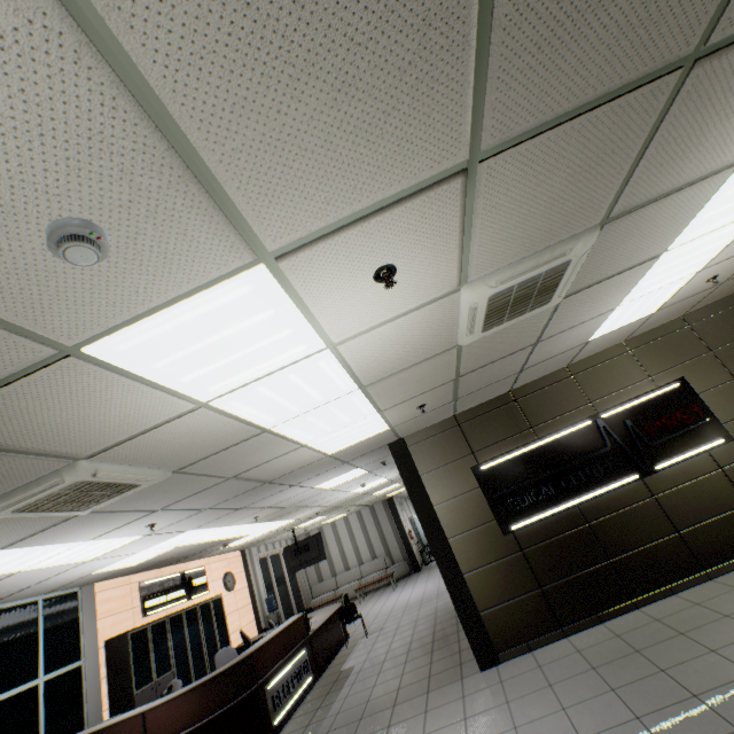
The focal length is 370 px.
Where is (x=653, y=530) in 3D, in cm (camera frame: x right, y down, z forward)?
(397, 227, 510)

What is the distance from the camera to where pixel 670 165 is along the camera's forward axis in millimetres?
2164

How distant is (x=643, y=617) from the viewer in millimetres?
4551

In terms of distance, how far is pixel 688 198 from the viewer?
2.61 meters

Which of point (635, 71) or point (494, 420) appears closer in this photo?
point (635, 71)

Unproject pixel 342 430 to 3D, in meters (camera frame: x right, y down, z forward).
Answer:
(-0.30, 0.78, 4.49)

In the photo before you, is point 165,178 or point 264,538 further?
point 264,538

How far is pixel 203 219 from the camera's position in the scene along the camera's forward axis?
136cm

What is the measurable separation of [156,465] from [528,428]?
16.9 ft

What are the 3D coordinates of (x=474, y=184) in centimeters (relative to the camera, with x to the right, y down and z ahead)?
(50, -86, 173)

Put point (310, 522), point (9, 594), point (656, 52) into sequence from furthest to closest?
point (310, 522) > point (9, 594) > point (656, 52)

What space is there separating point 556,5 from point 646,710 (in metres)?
4.80

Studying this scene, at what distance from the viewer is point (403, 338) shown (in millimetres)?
2871

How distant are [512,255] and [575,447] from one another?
4.38m

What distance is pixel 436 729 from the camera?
4.05m

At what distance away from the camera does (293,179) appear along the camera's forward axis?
53.2 inches

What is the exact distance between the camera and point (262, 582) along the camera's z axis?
43.7ft

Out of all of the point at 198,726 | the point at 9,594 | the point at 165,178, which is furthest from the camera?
the point at 9,594

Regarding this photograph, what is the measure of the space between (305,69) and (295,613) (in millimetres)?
17783

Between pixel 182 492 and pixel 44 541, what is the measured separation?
56.9 inches

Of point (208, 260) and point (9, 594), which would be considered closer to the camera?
point (208, 260)

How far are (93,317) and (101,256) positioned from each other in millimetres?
406

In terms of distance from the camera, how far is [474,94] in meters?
1.34
